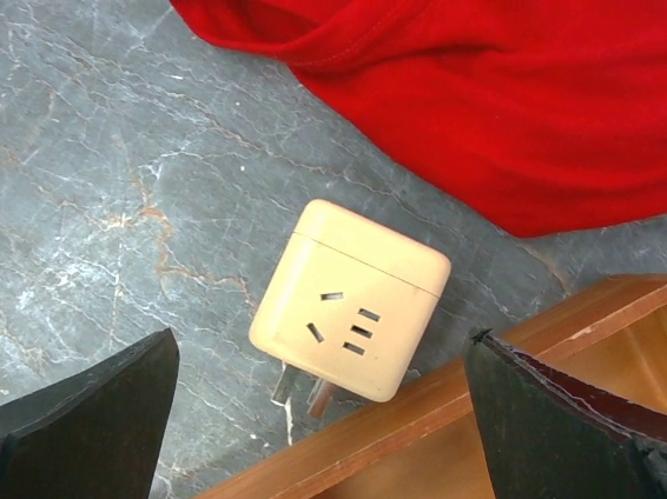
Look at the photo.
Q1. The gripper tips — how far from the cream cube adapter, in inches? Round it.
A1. 1 in

